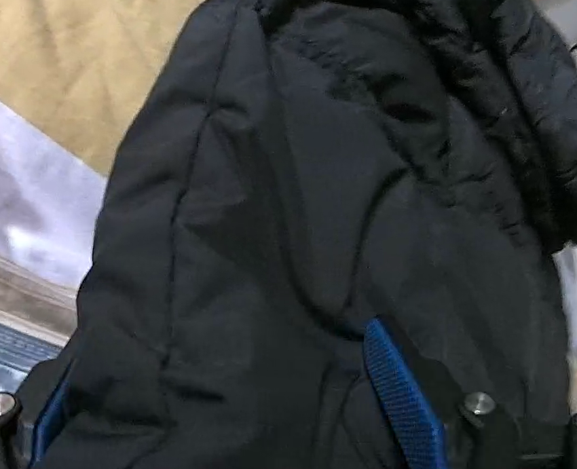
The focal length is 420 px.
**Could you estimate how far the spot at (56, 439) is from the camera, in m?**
0.068 metres

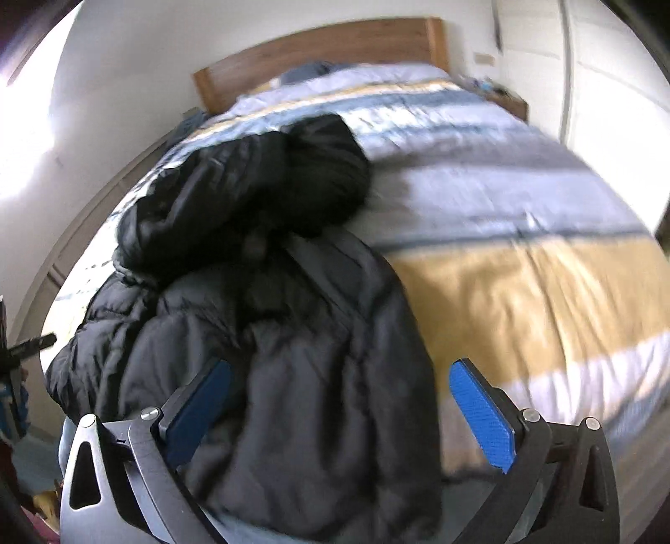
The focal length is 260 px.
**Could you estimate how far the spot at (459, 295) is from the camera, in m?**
0.252 metres

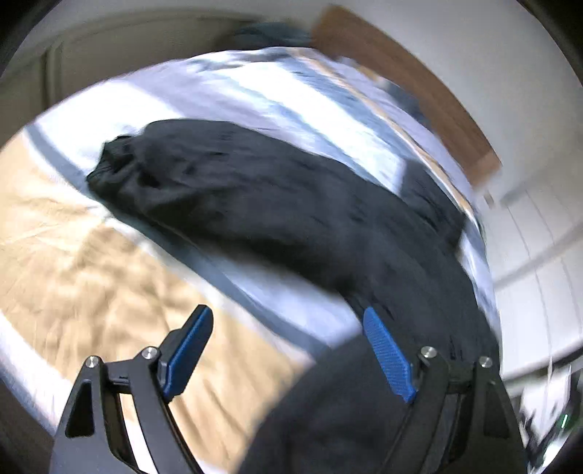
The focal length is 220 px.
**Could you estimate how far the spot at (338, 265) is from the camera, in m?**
0.258 metres

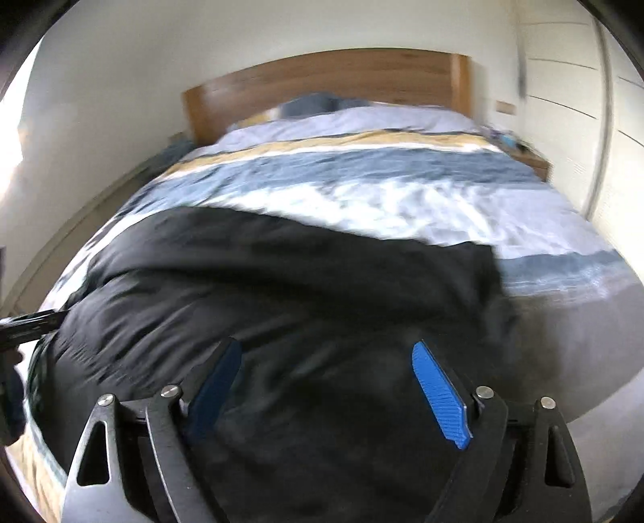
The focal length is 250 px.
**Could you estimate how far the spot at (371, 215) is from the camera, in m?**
0.464 metres

